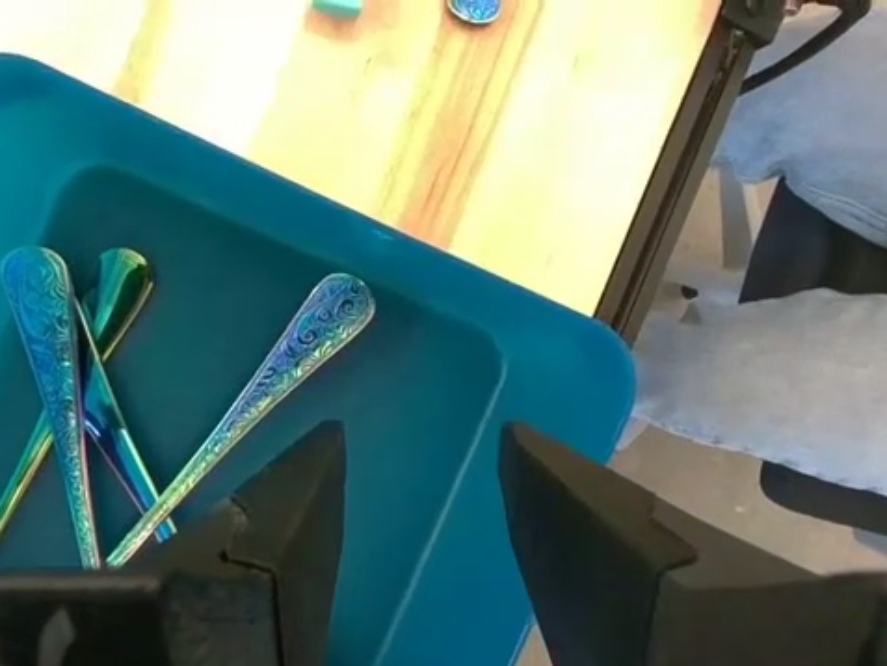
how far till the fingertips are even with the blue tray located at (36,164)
88 millimeters
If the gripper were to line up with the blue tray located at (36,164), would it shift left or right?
left
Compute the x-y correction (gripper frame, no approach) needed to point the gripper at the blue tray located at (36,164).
left: 109 millimeters, then up: 44 millimeters
